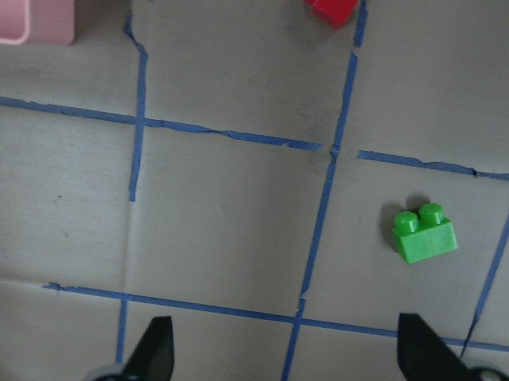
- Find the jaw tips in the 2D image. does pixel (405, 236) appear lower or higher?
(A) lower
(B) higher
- B
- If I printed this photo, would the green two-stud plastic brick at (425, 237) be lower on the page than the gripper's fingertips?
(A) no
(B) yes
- A
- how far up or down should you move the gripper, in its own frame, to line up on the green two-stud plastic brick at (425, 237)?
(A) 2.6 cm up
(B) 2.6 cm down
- B
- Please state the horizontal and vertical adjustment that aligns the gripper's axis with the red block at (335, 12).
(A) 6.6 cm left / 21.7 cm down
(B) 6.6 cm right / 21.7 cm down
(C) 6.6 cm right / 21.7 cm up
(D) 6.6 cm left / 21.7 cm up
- C
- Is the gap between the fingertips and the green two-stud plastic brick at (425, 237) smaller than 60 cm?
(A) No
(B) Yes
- B
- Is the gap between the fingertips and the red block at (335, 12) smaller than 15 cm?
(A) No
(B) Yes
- A
